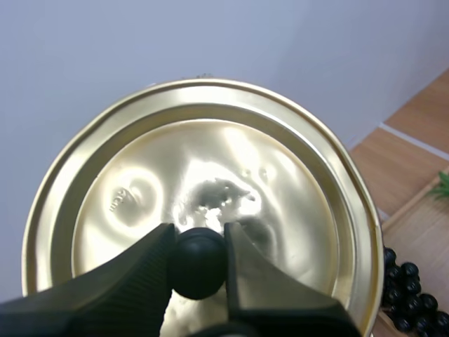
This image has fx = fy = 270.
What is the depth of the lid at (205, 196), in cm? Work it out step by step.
True size ~ 17.8 cm
Opposite edges: (45, 177), (377, 217)
Size in the image = sqrt((377 - 45)**2 + (217 - 177)**2) = 334 px
Depth = focal length * true size / size in the image = 270 * 17.8 / 334 = 14.4 cm
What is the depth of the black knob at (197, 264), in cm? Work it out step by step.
True size ~ 2.9 cm
Opposite edges: (197, 227), (197, 299)
Size in the image = 299 - 227 = 72 px
Depth = focal length * true size / size in the image = 270 * 2.9 / 72 = 10.9 cm
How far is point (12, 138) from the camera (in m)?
0.22
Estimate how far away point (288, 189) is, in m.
0.15
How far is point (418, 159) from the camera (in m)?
0.46
